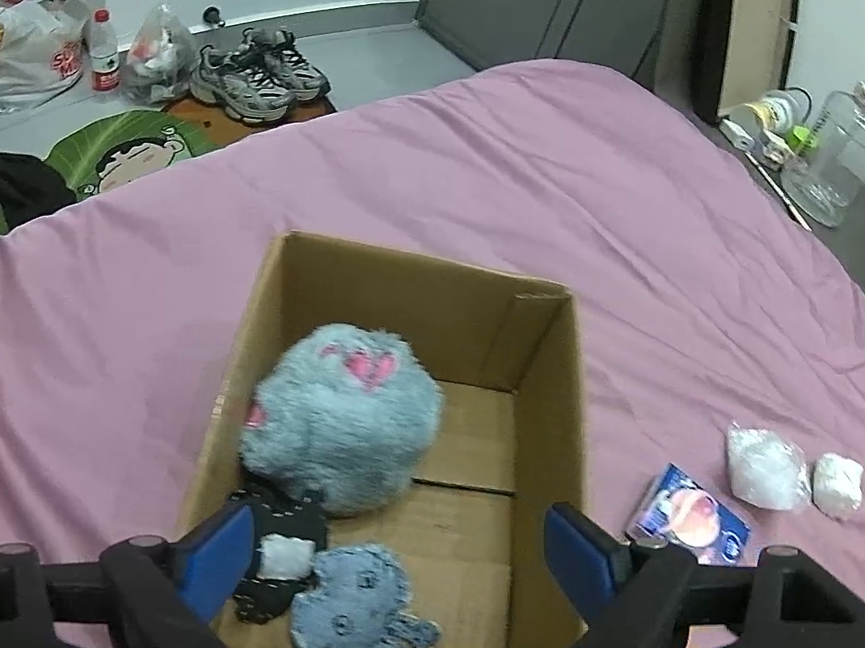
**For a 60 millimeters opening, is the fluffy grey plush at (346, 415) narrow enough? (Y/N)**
N

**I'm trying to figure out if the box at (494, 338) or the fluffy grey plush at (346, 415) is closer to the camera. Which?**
the fluffy grey plush

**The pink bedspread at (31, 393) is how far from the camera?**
299 millimeters

